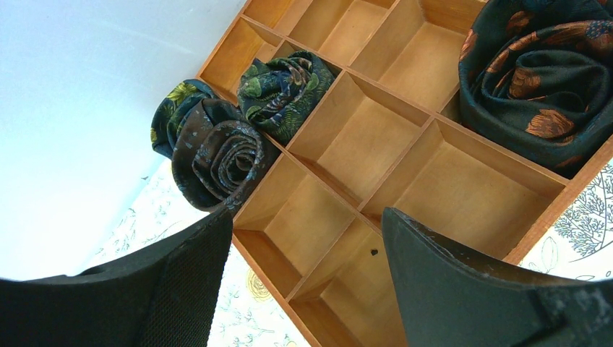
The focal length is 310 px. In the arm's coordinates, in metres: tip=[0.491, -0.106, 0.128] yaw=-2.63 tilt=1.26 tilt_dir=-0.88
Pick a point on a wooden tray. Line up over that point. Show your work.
Wooden tray: at (382, 152)
Spot straight below the gripper: (384, 242)
Gap right in the picture ≈ 0.005 m
Gap up in the picture ≈ 0.075 m
Picture right, in the arm's axes = (cos(yaw), sin(yaw)) = (cos(-2.63), sin(-2.63)) = (-0.872, -0.490)
Picture up, in the arm's axes = (-sin(yaw), cos(yaw)) = (0.490, -0.872)
Move = gap right * picture right + gap up * picture up = 0.005 * (-0.872, -0.490) + 0.075 * (0.490, -0.872) = (0.032, -0.068) m
New position = tip + move = (0.491, -0.106) + (0.032, -0.068) = (0.523, -0.174) m
Distance to move = sqrt(0.032^2 + (-0.068)^2) = 0.075 m
Already lined up (within 0.02 m)? 0.075 >= 0.02, so no
